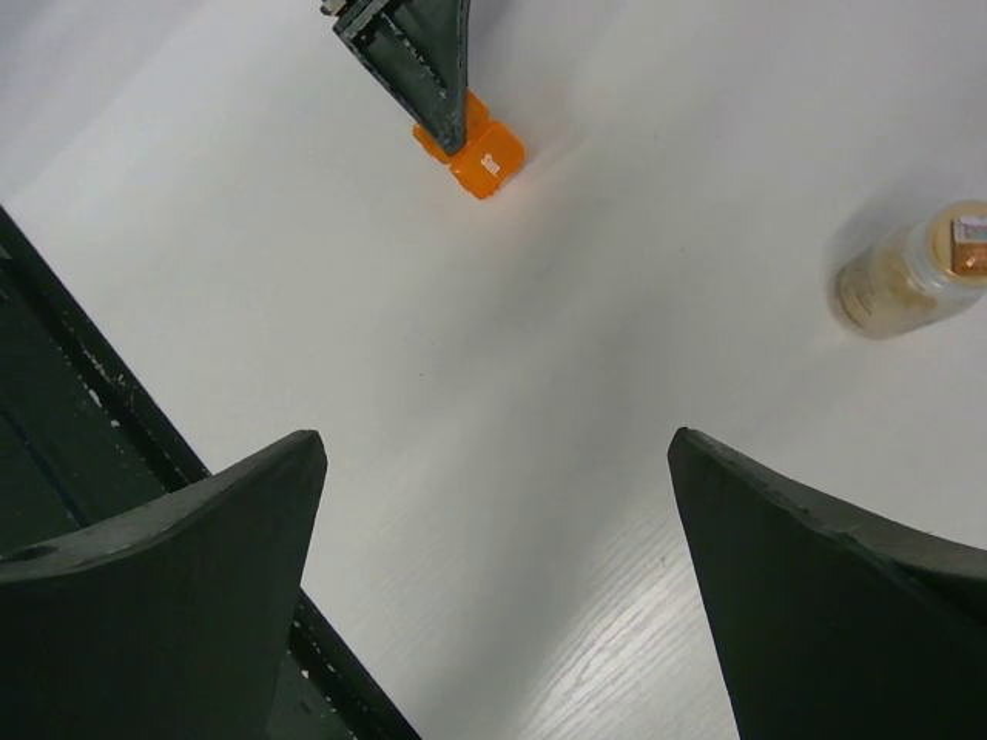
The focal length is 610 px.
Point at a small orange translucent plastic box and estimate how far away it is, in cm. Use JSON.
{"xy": [491, 158], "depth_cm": 35.9}
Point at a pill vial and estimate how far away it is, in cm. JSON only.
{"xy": [922, 273], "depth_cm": 26.5}
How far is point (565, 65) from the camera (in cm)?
39.2
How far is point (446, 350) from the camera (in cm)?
38.0
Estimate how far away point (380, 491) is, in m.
0.38
